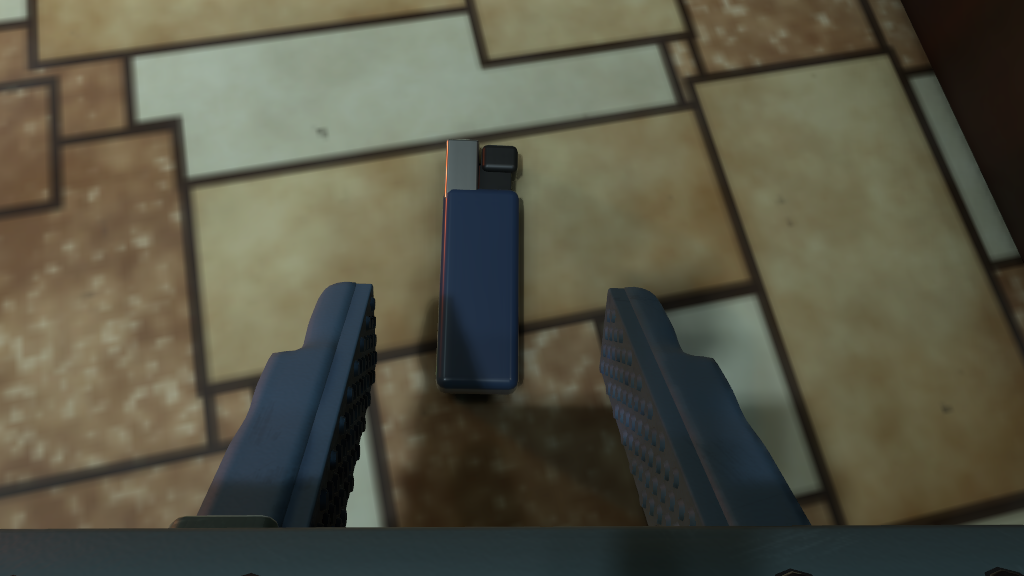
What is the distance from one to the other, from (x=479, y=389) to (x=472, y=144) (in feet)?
0.26

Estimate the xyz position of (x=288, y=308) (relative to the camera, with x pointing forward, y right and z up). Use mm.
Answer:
(231, -68, -6)

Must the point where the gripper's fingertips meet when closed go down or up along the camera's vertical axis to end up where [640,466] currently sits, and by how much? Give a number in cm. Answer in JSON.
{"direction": "down", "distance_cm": 2.2}

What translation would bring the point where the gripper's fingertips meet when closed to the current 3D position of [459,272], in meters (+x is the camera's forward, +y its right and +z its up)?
(0.063, -0.011, 0.013)

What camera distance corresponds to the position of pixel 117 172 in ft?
0.80

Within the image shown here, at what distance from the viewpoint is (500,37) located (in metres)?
0.27

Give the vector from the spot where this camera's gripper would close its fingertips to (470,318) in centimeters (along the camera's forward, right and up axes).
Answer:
(5.9, -0.7, -0.1)

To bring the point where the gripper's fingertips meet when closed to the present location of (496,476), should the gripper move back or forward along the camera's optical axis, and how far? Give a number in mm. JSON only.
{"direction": "forward", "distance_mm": 55}

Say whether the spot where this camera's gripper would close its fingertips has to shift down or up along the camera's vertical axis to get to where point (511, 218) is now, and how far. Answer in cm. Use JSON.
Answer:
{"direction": "up", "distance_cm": 3.0}

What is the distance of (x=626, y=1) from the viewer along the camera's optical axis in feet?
0.92

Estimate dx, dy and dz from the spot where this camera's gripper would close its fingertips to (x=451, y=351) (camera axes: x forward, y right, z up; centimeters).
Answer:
(5.5, -1.3, -1.0)

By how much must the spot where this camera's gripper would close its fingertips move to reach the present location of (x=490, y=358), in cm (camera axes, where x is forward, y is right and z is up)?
(5.5, -0.2, -1.2)

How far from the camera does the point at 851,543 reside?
76 millimetres

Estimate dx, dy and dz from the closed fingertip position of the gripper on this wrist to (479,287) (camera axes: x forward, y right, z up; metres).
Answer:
(0.062, -0.005, 0.008)

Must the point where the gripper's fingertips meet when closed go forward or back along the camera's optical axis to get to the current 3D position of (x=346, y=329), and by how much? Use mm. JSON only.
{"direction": "back", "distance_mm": 25}

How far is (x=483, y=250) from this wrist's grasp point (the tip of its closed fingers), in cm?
6.9

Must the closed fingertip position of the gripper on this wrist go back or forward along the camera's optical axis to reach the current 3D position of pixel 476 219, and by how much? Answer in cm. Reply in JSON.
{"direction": "forward", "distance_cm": 6.9}

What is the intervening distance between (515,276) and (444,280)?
0.02 m

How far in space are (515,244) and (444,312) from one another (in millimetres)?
31

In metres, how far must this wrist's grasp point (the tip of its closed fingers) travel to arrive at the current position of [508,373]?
0.06
